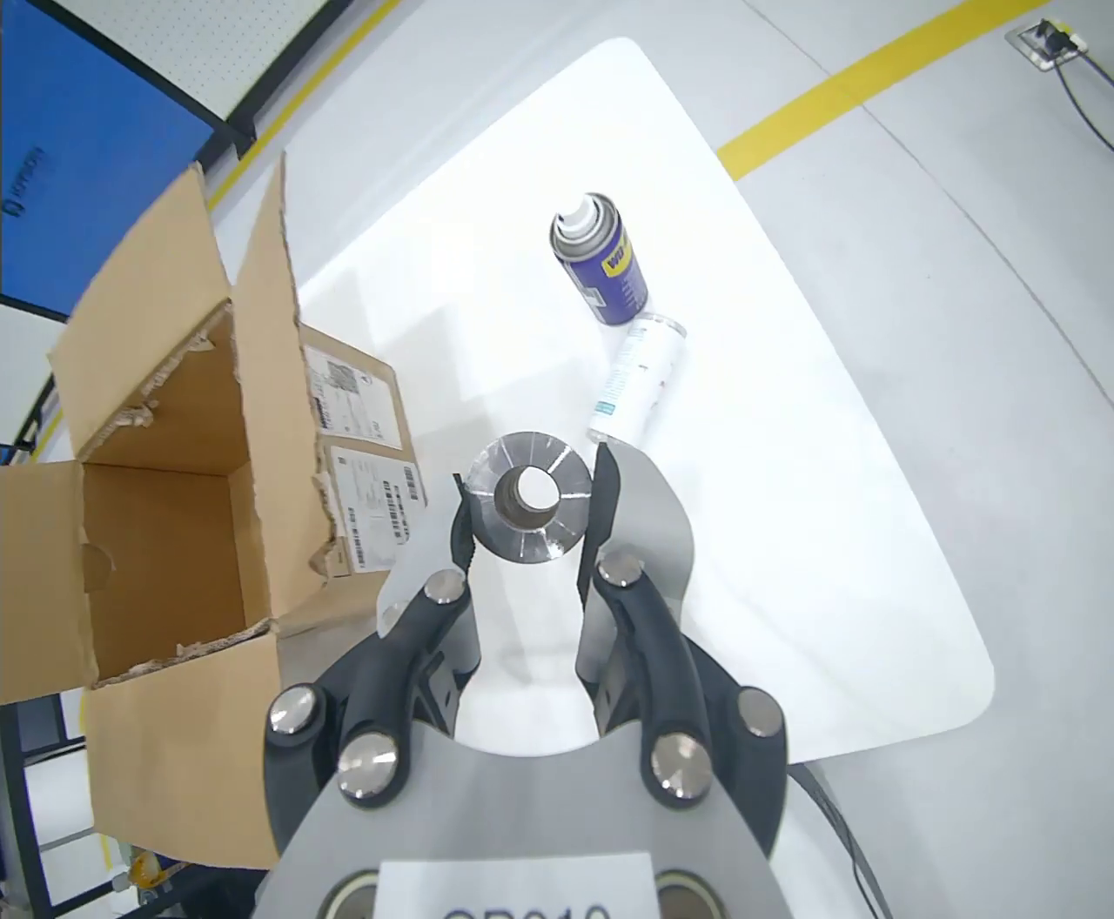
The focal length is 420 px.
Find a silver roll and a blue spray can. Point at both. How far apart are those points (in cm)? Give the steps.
Silver roll: pixel (541, 533), depth ≈ 11.8 cm
Blue spray can: pixel (601, 261), depth ≈ 25.4 cm
Offset across the image ≈ 14.5 cm
Depth offset = 25.4 - 11.8 = 13.6 cm
Total distance = sqrt(offset across the image^2 + depth offset^2) = sqrt(14.5^2 + 13.6^2) = 19.9 cm
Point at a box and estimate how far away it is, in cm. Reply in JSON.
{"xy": [174, 539], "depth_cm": 46.6}
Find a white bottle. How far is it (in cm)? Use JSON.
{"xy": [634, 380], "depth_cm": 28.3}
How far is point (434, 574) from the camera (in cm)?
9.1
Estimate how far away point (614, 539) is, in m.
0.094
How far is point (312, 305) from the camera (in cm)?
50.8
